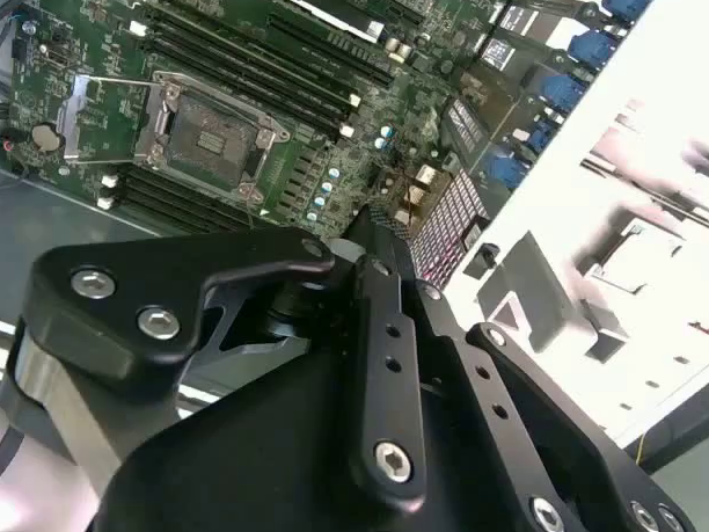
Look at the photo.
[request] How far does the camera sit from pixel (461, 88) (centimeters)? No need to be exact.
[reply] 30 centimeters.
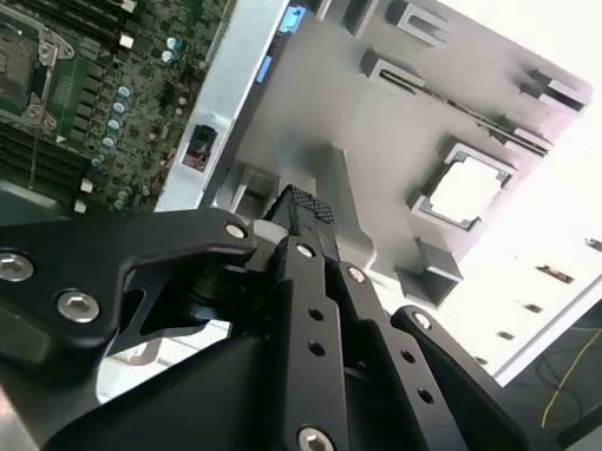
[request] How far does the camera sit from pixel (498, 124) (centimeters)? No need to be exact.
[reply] 35 centimeters.
